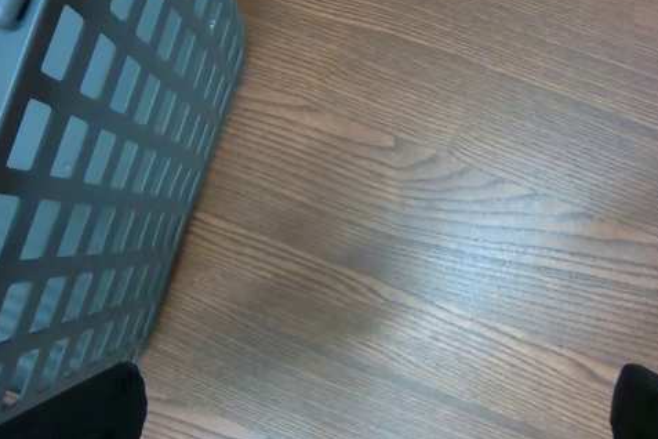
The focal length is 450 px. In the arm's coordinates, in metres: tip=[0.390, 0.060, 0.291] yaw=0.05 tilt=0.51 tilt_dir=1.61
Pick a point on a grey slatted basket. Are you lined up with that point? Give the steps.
Grey slatted basket: at (76, 111)
Spot straight below the gripper: (365, 287)
Gap right in the image ≈ -0.121 m
Gap up in the image ≈ 0.086 m
Image right, in the arm's axes = (cos(yaw), sin(yaw)) = (cos(0.05), sin(0.05)) = (0.999, 0.050)
Image up, in the arm's axes = (-sin(yaw), cos(yaw)) = (-0.050, 0.999)
Move = gap right × image right + gap up × image up = -0.121 × (0.999, 0.050) + 0.086 × (-0.050, 0.999) = (-0.125, 0.080) m
Target = tip + move = (0.390, 0.060) + (-0.125, 0.080) = (0.265, 0.140) m
Distance to move = √((-0.125)² + 0.080²) = 0.148 m
Lined up (within 0.02 m)? 0.148 ≥ 0.02, so no
